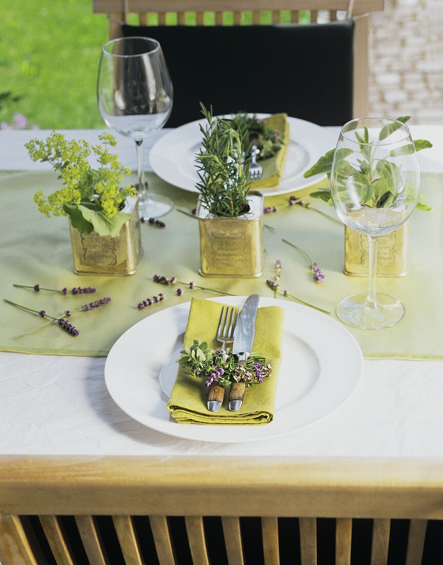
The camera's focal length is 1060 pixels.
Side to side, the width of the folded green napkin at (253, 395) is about 0.11 meters.
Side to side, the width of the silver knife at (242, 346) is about 0.02 meters.
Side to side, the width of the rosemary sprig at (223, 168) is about 0.07 meters.
